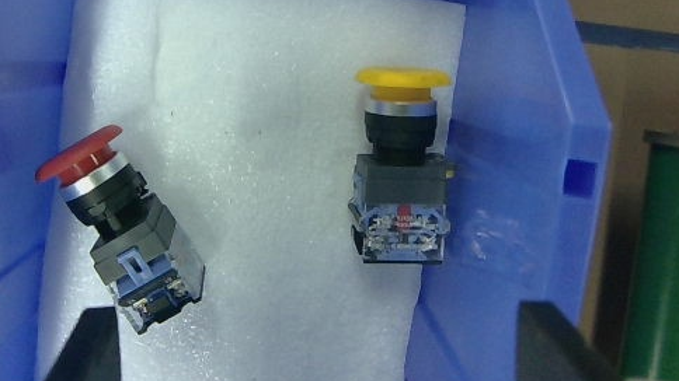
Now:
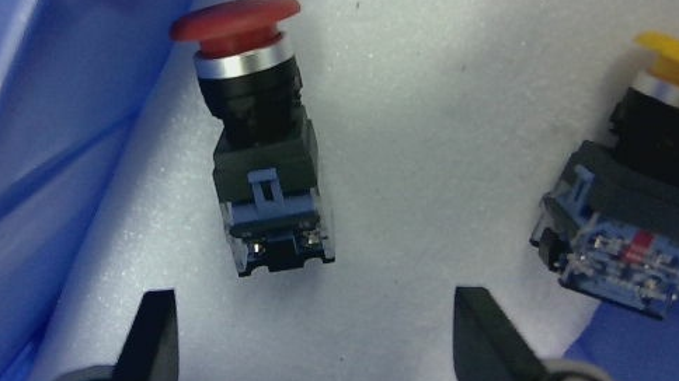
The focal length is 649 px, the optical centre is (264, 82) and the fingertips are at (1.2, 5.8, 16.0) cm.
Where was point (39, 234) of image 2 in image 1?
out of view
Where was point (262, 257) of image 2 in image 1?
[152, 315]
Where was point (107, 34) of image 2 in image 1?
out of view
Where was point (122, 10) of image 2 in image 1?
out of view
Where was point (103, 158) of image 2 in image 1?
[25, 282]
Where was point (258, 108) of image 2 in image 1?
[111, 208]
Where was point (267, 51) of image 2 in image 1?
[106, 167]
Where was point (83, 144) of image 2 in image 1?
out of view
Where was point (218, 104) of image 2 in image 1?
[84, 216]
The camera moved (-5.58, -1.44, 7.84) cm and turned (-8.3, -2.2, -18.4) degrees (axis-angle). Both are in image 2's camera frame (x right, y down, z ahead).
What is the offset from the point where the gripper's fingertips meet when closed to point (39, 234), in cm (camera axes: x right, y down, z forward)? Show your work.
Match in image 1: out of view, so can't triangulate
Depth ≈ 17.7 cm
Right of the camera = (x - centre x) * depth / focal length = (39 - 264) * 17.7 / 649 = -6.1 cm
Down from the camera = (y - centre y) * depth / focal length = (234 - 82) * 17.7 / 649 = 4.1 cm
Offset = (right, down, depth) - fingertips = (-6.1, 4.1, 17.7) - (1.2, 5.8, 16.0) = (-7.3, -1.7, 1.7) cm
Is that point where the fingertips would close? no
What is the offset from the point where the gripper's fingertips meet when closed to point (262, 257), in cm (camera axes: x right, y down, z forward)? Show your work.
Match in image 1: (152, 315)
Lens distortion: small
With the camera's turn undone = (152, 315) rotated by (8.3, 2.2, 18.4) degrees = (130, 173)
Disparity in x = 130 - 262 = -132 px
Pixels from centre = 130 - 264 = -134 px
Depth = (focal length * move right - pixels from centre * move ahead) / disparity = (649 * (-5.58) - (-134) * 7.84) / (-132) = (-3621.42 - (-1050.56)) / (-132) = -2570.86 / (-132) = 19.5 cm
Right of the camera = (x - centre x) * depth / focal length = (262 - 264) * 19.5 / 649 = -0.1 cm
Down from the camera = (y - centre y) * depth / focal length = (257 - 82) * 19.5 / 649 = 5.3 cm
Offset = (right, down, depth) - fingertips = (-0.1, 5.3, 19.5) - (1.2, 5.8, 16.0) = (-1.3, -0.5, 3.5) cm
Is that point where the fingertips would close? no
